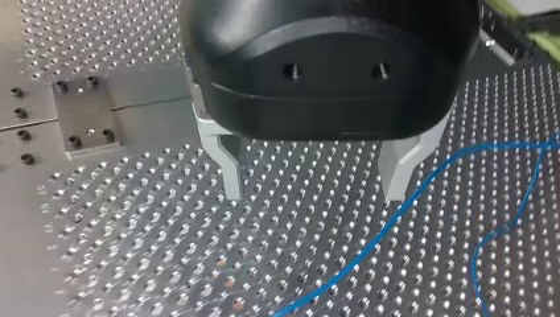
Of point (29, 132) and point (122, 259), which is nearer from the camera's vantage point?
point (122, 259)

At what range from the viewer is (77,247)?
33.1cm

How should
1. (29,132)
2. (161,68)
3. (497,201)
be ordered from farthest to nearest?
(161,68) > (497,201) > (29,132)

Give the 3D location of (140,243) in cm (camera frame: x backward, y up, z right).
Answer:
(-34.3, -6.2, -12.3)

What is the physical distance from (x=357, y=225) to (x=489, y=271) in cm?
13.4

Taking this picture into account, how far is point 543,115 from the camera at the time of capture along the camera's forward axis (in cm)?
55.3

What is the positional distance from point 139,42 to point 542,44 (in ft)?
2.08

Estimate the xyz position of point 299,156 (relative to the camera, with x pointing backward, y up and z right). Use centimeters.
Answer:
(-43.1, 1.6, 1.6)

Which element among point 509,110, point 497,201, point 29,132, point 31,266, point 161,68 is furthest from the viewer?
point 509,110

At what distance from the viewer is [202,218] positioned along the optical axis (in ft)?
1.20

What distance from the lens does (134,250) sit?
338mm

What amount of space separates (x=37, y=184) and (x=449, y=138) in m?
0.44

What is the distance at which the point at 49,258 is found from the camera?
1.059 feet

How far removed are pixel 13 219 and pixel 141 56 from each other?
0.24m

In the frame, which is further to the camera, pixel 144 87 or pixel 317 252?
pixel 144 87

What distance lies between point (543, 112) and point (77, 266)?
1.953 feet

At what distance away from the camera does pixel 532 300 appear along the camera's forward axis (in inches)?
15.22

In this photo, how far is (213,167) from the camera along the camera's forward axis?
0.40 meters

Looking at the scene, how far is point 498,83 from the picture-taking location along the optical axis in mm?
579

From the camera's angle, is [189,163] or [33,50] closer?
[189,163]

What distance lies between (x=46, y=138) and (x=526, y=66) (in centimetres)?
65.7

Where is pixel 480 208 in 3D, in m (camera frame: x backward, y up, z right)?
(-0.437, -0.040, 0.212)

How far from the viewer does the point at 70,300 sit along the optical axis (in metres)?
0.31
